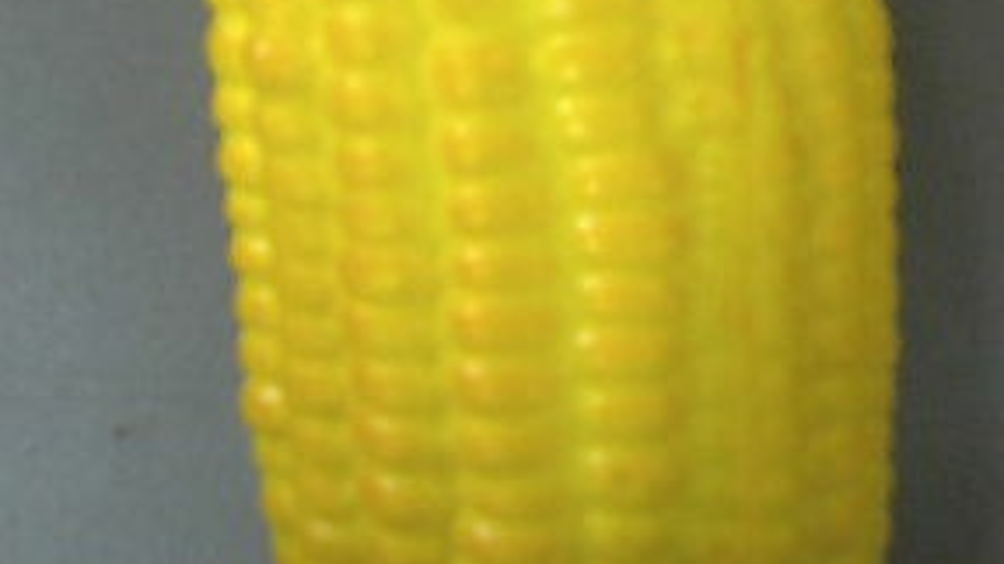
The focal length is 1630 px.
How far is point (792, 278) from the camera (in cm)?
11.2
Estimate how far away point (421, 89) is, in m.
0.110
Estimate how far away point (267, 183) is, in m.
0.119
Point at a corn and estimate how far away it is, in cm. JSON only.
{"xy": [557, 103], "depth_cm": 10.8}
